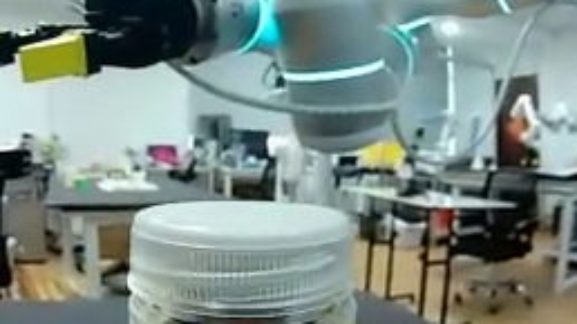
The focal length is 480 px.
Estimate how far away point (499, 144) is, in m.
4.67
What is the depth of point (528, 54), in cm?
463.8
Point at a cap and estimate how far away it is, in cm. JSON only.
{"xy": [240, 284], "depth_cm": 8.9}
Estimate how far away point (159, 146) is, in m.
3.99
